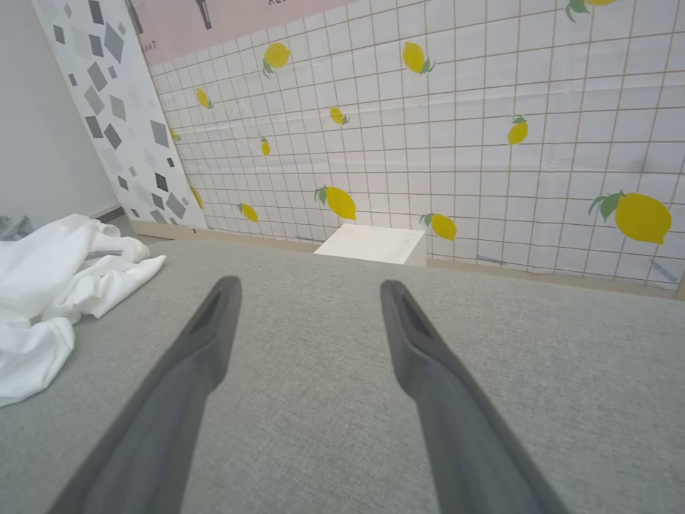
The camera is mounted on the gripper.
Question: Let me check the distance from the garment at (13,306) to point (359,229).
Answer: Best guess: 72.9 centimeters.

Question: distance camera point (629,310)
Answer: Maybe 25.2 centimeters.

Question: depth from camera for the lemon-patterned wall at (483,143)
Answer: The camera is 69.3 centimeters from the lemon-patterned wall at (483,143).

